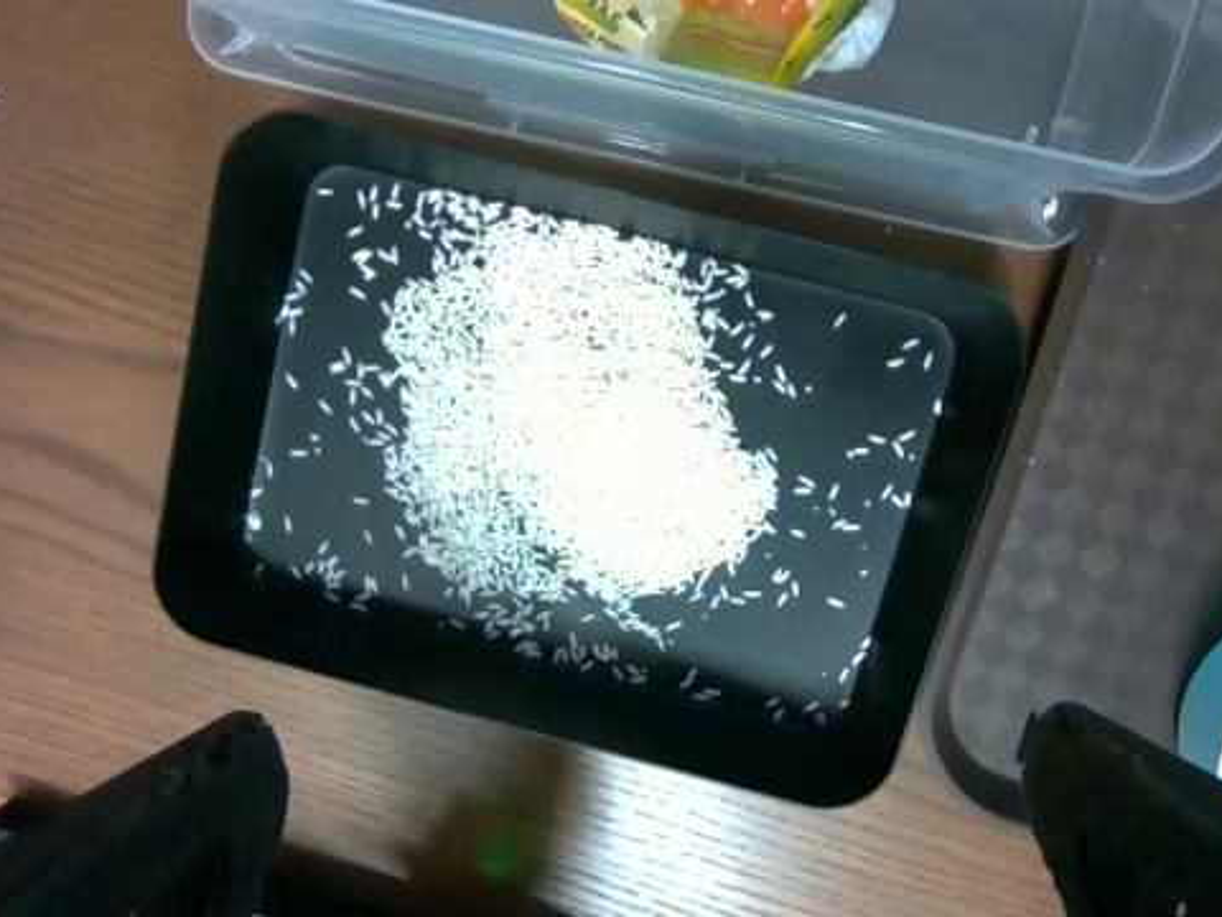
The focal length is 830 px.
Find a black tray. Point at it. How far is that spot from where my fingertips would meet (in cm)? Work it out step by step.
Where the fingertips would meet: at (636, 752), depth ≈ 9.5 cm
Black tray: at (810, 760), depth ≈ 31.3 cm
Ahead = object depth - fingertip depth = 31.3 - 9.5 = 21.8 cm
Right of the fingertips ≈ 6.4 cm
Down from the fingertips ≈ 8.0 cm
Total distance = sqrt(ahead^2 + right^2 + down^2) = sqrt(21.8^2 + 6.4^2 + 8.0^2) = 24.1 cm
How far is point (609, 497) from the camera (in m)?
0.315
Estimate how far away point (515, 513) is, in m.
0.318
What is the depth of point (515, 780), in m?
0.338
